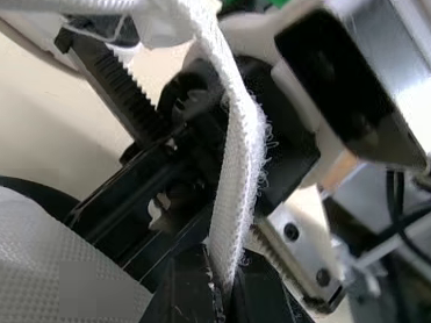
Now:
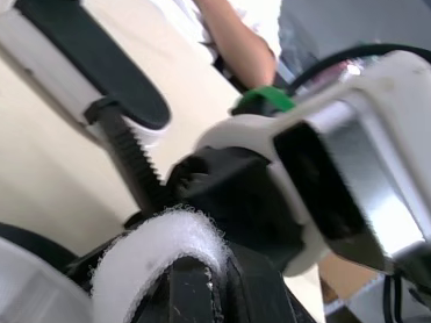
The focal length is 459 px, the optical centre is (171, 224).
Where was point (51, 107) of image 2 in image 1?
[13, 38]
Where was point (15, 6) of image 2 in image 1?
out of view
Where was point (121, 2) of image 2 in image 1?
out of view
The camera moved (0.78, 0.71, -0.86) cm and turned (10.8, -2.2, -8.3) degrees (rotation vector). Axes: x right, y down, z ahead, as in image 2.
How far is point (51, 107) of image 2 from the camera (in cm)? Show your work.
Match in image 1: (13, 38)
Lens distortion: small
With the camera's turn undone = (13, 38) rotated by (-10.8, 2.2, 8.3) degrees = (61, 116)
Shift in x = 61 - 51 = 10 px
Pixels from centre = 61 - 171 = -110 px
Depth = (focal length × move right - pixels from centre × move ahead) / shift = (459 × 0.78 - (-110) × (-0.86)) / 10 = (358.02 - 94.6) / 10 = 263.42 / 10 = 26.3 cm
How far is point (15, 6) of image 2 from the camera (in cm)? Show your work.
Match in image 1: out of view, so can't triangulate
Estimated depth ≈ 25.7 cm
